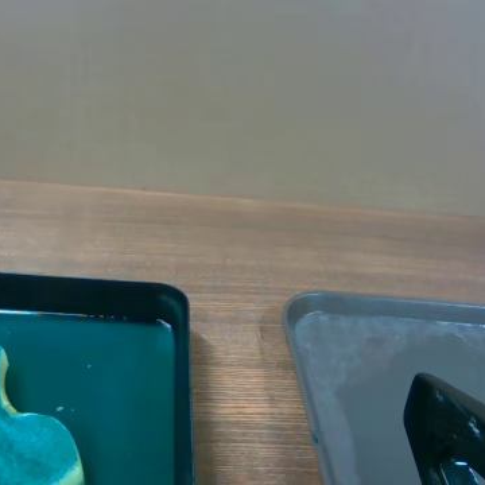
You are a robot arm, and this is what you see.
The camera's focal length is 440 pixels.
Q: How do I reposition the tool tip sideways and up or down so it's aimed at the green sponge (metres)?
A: left 0.08; down 0.12
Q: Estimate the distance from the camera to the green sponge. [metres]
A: 0.22
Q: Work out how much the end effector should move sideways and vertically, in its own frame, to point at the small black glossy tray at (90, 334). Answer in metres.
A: left 0.08; down 0.15
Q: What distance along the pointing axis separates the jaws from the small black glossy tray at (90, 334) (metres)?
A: 0.21
